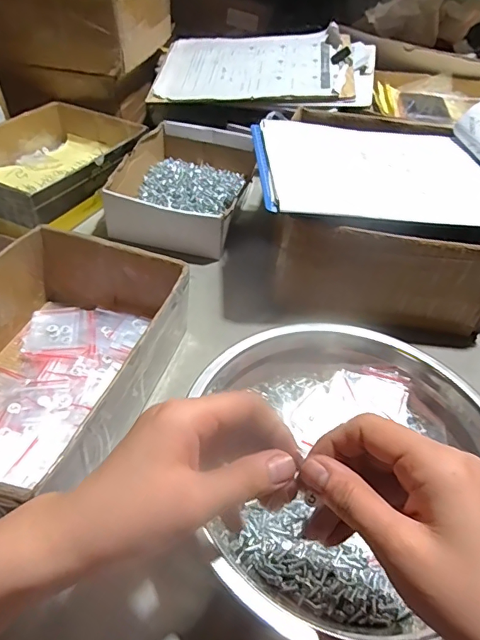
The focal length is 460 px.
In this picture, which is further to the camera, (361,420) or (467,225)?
(467,225)

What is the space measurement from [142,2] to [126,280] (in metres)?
0.497

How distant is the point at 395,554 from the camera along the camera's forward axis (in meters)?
0.204

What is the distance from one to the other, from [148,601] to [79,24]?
2.308ft

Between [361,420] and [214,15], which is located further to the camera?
[214,15]

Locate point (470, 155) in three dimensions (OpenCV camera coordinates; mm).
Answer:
(288, -206, 573)

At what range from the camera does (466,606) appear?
0.189 metres

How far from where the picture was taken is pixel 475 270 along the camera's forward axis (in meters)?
0.456

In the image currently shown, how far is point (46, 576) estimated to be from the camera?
213 millimetres

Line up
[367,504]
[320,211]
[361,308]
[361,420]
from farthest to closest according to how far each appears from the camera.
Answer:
1. [361,308]
2. [320,211]
3. [361,420]
4. [367,504]

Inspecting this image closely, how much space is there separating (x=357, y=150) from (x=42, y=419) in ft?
1.513

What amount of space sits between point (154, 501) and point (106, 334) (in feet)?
0.862

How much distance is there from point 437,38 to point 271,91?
0.404 meters

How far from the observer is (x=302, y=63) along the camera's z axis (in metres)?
0.757

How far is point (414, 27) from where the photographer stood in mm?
843

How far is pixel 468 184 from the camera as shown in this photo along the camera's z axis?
51.8 cm

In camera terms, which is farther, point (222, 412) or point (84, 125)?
point (84, 125)

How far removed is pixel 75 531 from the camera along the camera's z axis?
219mm

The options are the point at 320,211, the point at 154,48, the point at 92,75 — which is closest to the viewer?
the point at 320,211

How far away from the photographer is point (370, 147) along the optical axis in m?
0.575

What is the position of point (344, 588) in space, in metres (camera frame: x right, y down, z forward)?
(0.070, 0.179, 0.306)

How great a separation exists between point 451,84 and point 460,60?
0.041 m

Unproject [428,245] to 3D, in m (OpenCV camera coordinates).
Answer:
(0.182, -0.072, 0.442)
